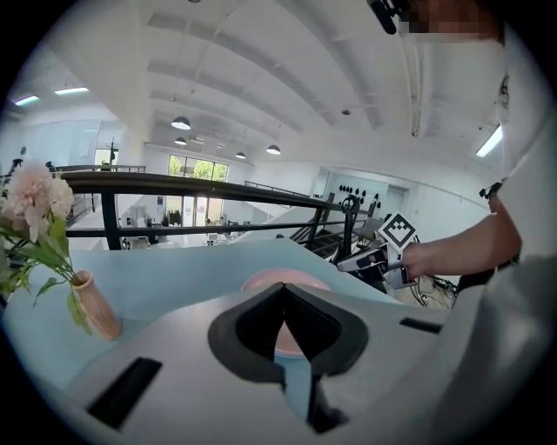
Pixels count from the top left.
[INFO] point (337, 103) vs point (248, 122) nearer: Point (337, 103).
[INFO] camera depth of point (288, 166): 550 cm.
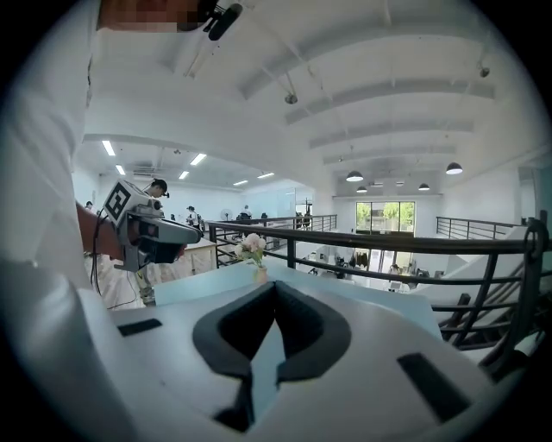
[INFO] point (181, 138) vs point (360, 121) nearer: Point (181, 138).
[INFO] camera depth of point (249, 122): 247 cm.
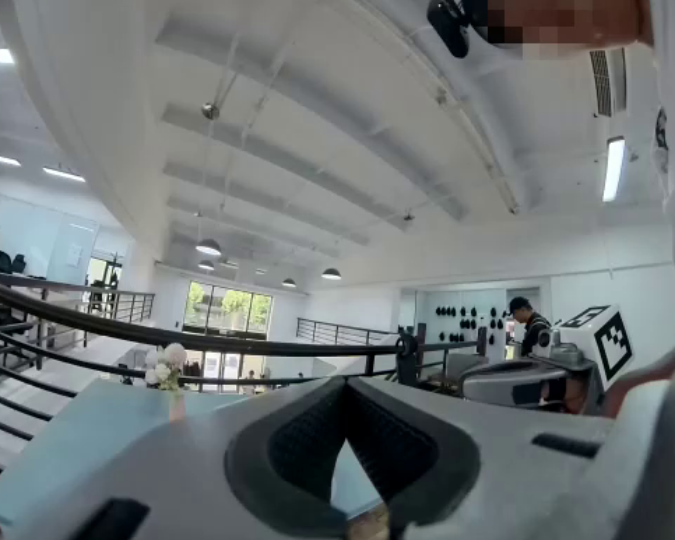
[INFO] point (317, 143) vs point (253, 214) nearer: Point (317, 143).
[INFO] camera depth of point (242, 93): 220 cm.
